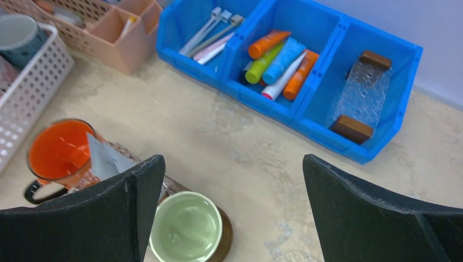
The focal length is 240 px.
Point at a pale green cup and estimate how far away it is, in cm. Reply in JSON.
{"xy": [185, 236], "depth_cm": 34.2}
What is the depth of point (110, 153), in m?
0.232
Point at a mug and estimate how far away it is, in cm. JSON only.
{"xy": [58, 155], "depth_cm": 35.7}
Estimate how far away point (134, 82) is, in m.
0.501
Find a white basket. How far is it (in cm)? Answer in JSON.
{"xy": [26, 97], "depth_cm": 41.1}
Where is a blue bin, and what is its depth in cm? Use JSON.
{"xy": [361, 37], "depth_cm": 47.0}
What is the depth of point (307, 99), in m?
0.398
